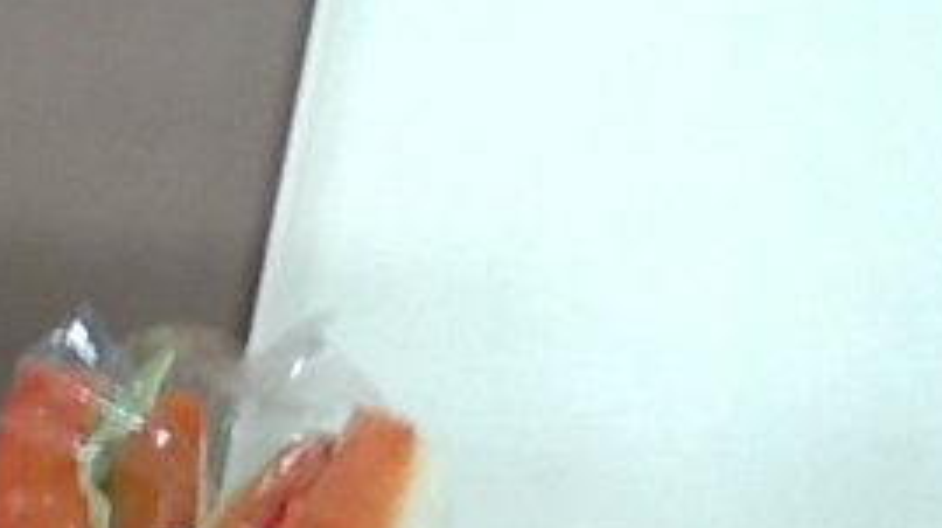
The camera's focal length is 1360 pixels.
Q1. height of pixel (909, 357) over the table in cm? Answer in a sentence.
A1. Pixel (909, 357) is 0.0 centimetres above the table.

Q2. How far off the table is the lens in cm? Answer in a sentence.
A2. The camera is 37.7 centimetres above the table.

